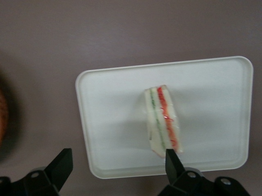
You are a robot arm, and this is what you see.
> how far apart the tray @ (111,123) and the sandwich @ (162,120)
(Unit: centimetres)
13 cm
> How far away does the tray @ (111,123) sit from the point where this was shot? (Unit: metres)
0.37 m
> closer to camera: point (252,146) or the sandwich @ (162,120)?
the sandwich @ (162,120)
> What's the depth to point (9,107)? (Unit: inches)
14 in
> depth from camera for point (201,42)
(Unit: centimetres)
33 cm
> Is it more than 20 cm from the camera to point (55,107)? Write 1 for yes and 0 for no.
1
